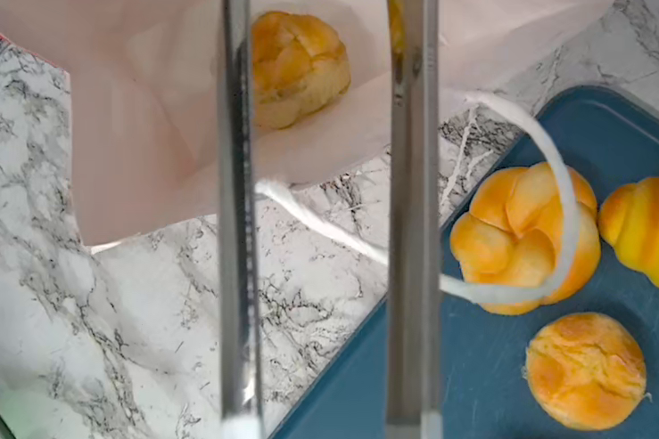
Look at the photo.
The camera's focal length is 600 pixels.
What does the round bun at (586, 369) measure across?
(A) 66 mm
(B) 30 mm
Answer: (A) 66 mm
the depth at the round bun at (586, 369)?
(A) 791 mm
(B) 355 mm
(C) 530 mm
(D) 1180 mm
Answer: (B) 355 mm
